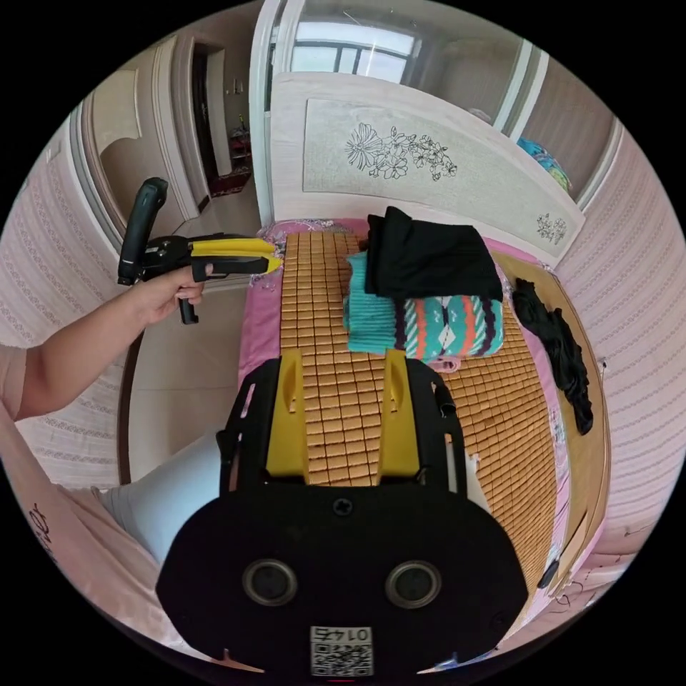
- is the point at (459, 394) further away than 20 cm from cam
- yep
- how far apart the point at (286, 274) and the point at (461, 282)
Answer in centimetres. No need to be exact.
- 42 cm
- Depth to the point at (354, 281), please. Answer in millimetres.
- 354 mm
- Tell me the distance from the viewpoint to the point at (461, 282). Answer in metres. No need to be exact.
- 0.30 m
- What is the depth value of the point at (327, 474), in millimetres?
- 325 mm
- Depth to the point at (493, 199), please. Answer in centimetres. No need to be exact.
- 52 cm
